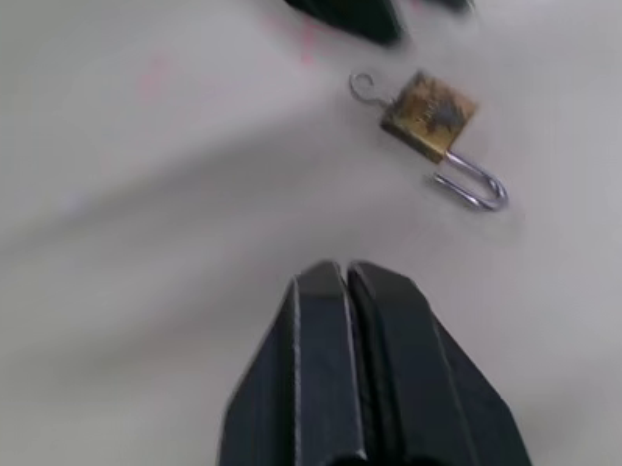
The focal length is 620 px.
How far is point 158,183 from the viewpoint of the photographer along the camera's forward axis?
0.178 meters

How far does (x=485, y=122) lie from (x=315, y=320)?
0.151m

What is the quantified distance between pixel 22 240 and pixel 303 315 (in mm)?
119

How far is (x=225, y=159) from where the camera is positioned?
185 millimetres

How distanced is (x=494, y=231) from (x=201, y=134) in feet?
0.309

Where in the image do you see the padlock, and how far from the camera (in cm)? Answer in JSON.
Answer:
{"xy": [429, 119], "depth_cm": 19.9}

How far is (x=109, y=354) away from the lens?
152 mm

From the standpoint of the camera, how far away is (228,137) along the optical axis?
0.188 meters

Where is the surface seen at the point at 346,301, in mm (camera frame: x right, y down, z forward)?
(5, 9, 78)

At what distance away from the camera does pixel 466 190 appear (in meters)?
0.195

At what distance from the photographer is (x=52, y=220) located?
168mm

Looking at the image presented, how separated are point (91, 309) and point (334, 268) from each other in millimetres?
94

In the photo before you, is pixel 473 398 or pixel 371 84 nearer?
pixel 473 398

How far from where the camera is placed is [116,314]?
158 mm

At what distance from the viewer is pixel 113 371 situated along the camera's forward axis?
0.149 metres

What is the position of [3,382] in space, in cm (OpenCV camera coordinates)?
(-7.5, 3.7, 14.7)

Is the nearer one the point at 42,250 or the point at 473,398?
the point at 473,398
